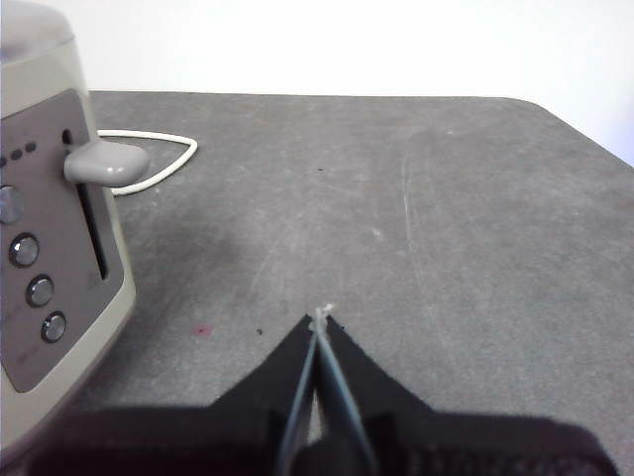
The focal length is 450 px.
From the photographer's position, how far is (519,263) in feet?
1.188

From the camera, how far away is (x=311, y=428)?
233 millimetres

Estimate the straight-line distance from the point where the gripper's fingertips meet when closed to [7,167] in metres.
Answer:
0.133

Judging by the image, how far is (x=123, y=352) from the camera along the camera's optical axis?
27.1 cm

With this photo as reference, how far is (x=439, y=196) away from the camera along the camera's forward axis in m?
0.453

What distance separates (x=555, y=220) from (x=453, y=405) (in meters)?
0.248

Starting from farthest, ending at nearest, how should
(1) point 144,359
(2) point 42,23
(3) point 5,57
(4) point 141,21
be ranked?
(4) point 141,21
(1) point 144,359
(2) point 42,23
(3) point 5,57

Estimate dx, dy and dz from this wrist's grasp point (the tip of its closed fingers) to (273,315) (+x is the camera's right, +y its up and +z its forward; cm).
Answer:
(-3.5, -2.8, 17.0)

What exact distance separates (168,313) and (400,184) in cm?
27.3

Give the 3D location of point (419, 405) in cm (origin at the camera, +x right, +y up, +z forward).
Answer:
(1.8, -3.1, 8.3)

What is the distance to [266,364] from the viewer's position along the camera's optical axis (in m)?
0.096

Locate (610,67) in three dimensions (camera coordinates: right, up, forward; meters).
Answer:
(0.463, 0.273, 0.725)

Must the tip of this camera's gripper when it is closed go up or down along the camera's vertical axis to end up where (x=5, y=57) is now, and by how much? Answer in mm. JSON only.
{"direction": "up", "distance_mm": 91}

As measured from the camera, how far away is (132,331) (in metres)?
0.286

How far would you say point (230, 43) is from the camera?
68.7cm

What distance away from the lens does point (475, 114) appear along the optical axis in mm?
678

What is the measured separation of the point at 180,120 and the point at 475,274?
44.7 centimetres

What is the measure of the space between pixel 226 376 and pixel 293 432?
0.611 feet

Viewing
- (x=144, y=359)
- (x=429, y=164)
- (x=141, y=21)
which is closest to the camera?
(x=144, y=359)

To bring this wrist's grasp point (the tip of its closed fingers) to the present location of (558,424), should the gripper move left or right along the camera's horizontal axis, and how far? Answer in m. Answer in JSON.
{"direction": "right", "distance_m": 0.031}

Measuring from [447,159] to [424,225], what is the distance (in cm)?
15.9

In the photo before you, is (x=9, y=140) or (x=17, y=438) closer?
(x=9, y=140)

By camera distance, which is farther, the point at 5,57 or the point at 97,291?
the point at 97,291

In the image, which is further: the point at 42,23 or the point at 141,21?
the point at 141,21

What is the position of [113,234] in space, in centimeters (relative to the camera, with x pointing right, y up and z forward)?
(-11.2, 0.1, 23.7)

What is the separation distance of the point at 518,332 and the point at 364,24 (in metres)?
0.551

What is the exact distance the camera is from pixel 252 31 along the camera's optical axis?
0.680 metres
